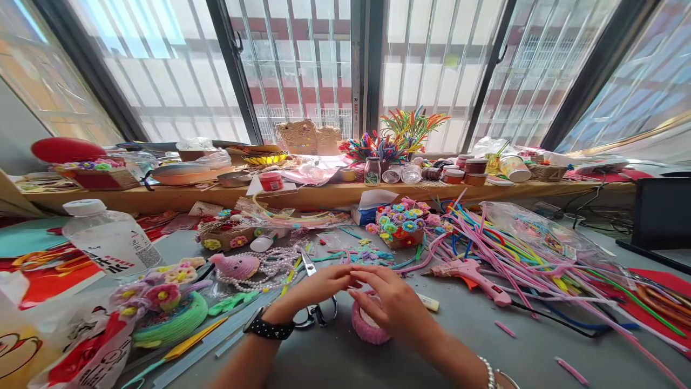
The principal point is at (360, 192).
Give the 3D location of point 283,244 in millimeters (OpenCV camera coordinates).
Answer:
(-212, 191, 469)

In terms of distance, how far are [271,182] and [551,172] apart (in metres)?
0.982

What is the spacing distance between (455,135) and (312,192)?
112.6 centimetres

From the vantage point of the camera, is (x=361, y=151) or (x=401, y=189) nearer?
(x=401, y=189)

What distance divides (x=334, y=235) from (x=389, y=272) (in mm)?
276

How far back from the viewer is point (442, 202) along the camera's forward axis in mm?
570

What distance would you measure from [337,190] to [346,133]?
0.729 m

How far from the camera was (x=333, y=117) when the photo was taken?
107.5 centimetres

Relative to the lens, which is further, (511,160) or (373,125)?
(373,125)

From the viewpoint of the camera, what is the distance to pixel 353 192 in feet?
1.853

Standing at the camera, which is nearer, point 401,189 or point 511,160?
point 401,189

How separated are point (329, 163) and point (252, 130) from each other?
2.006 feet

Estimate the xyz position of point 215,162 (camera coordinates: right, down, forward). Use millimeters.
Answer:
(-532, -144, 628)

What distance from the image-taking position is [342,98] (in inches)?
39.81

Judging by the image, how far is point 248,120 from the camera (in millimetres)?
1008

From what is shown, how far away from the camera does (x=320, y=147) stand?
1.099 meters

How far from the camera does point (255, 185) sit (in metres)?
0.527

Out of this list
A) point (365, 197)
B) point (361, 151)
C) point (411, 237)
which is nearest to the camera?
point (411, 237)

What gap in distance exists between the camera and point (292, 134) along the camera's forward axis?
1.063m

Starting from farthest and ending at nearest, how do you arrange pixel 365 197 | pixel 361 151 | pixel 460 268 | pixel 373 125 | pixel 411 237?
pixel 373 125 → pixel 361 151 → pixel 365 197 → pixel 411 237 → pixel 460 268

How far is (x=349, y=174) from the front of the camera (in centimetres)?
63.8

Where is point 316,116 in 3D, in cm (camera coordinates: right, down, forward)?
(-27.4, -62.3, 106.4)

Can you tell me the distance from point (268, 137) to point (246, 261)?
1123mm
